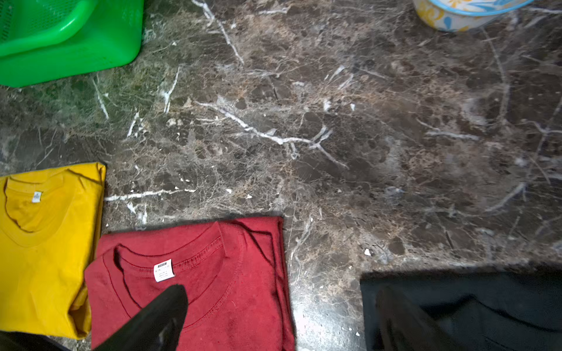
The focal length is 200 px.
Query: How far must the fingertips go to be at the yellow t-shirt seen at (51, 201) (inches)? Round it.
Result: 17 inches
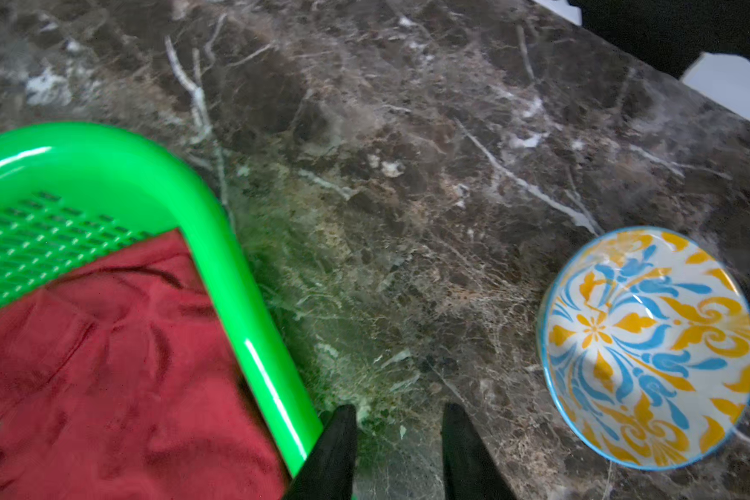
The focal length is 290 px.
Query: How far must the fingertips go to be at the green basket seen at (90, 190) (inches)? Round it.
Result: 7 inches
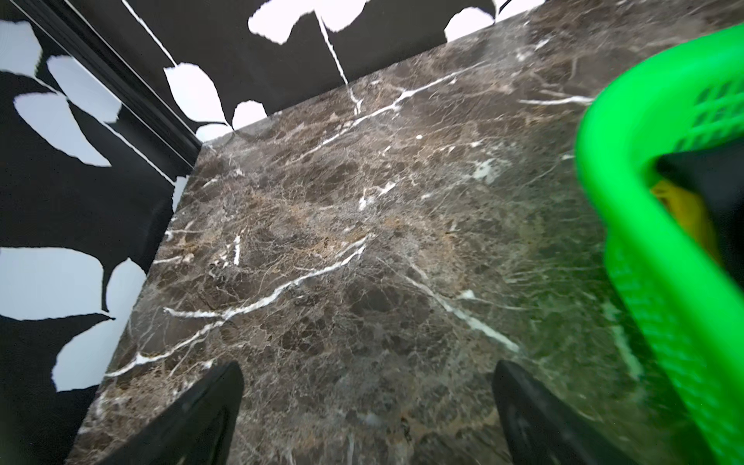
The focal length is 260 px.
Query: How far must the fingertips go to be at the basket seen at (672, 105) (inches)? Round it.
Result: 7 inches
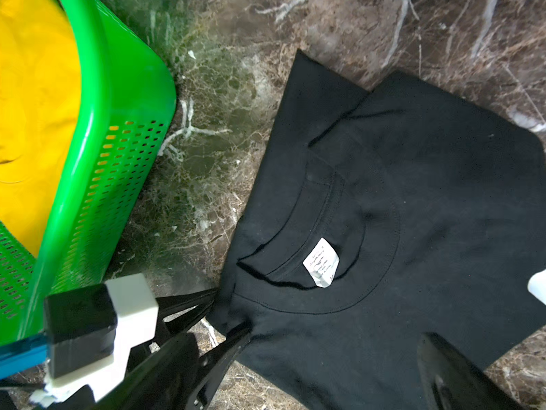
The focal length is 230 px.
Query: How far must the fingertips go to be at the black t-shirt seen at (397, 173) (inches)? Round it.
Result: 5 inches
